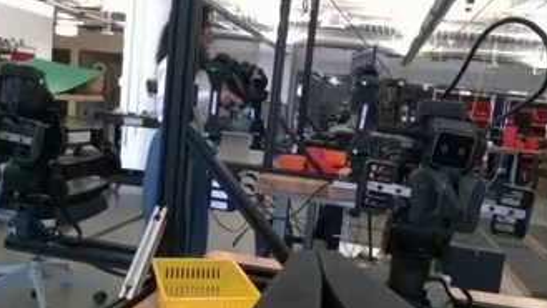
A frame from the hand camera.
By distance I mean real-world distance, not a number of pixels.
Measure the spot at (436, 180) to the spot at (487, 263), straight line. 1855 mm
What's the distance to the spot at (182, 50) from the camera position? 794 mm
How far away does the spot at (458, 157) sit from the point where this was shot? 615 mm
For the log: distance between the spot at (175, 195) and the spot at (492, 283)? 1883 mm
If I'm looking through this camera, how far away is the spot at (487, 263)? 2256 mm
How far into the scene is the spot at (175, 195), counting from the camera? 805 mm
